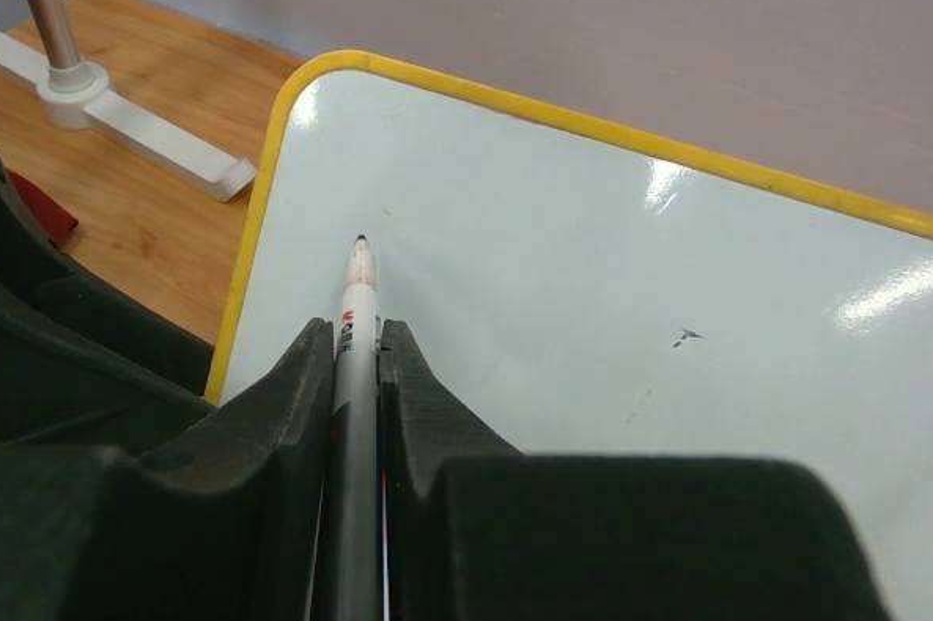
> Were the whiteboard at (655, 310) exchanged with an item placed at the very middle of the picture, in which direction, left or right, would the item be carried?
right
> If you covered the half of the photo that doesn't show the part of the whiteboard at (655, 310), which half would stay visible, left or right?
right
